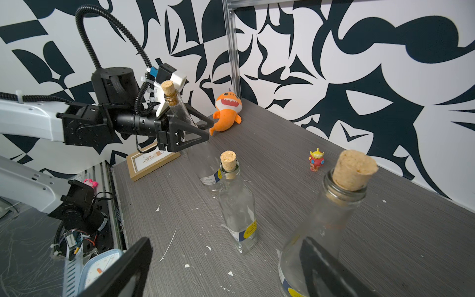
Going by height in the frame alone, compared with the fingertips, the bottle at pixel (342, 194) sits higher.
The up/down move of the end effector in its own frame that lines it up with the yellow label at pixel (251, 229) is 18.9 centimeters down.
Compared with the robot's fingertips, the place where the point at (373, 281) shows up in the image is lower.
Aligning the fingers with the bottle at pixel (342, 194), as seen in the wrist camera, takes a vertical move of 0.5 centimeters up.
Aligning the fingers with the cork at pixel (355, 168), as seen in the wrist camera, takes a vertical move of 2.8 centimeters up.
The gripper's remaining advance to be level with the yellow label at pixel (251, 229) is 16.5 centimeters.
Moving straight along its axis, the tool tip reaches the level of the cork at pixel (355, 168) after 3.1 centimeters.
